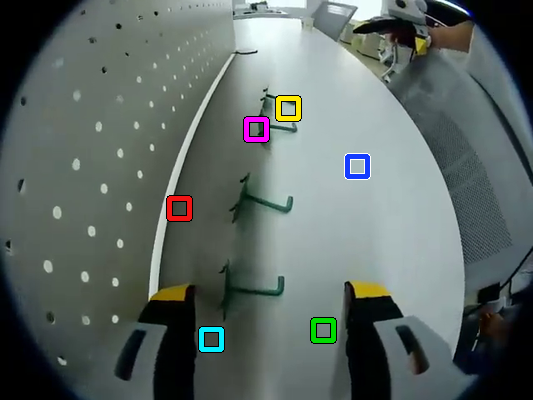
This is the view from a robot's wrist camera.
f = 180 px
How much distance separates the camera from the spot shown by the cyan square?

10.0 centimeters

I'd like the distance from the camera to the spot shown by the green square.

10.3 centimeters

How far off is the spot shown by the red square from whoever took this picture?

14.5 centimeters

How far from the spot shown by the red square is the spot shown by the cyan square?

11.5 centimeters

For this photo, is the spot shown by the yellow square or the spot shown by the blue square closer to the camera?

The spot shown by the blue square

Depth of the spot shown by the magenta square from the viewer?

18.4 centimeters

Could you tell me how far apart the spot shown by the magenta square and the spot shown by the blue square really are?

11.6 centimeters

